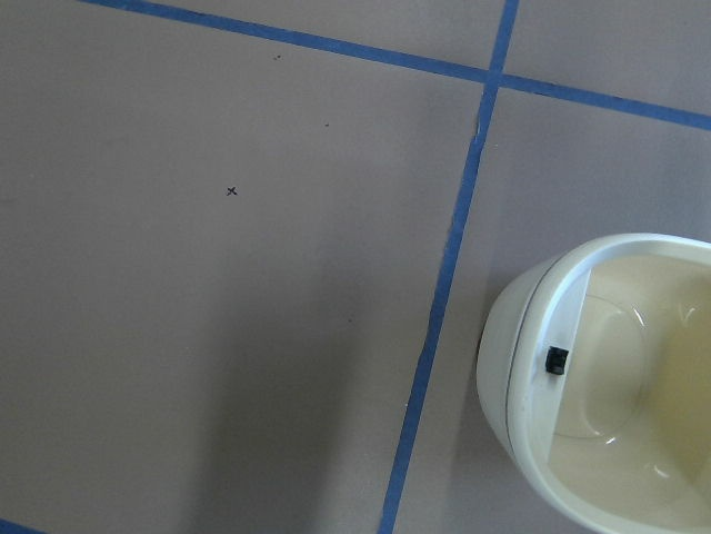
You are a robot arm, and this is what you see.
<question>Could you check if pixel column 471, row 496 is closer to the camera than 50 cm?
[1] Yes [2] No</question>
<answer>1</answer>
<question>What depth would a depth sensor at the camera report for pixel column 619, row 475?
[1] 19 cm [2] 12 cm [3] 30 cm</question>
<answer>3</answer>
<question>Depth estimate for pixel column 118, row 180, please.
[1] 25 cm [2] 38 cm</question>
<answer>2</answer>
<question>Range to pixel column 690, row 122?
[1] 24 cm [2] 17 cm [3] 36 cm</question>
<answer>3</answer>
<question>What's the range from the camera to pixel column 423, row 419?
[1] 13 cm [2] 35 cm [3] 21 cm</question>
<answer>2</answer>
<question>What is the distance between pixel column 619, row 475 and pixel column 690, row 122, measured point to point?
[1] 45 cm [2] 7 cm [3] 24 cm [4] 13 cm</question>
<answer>3</answer>
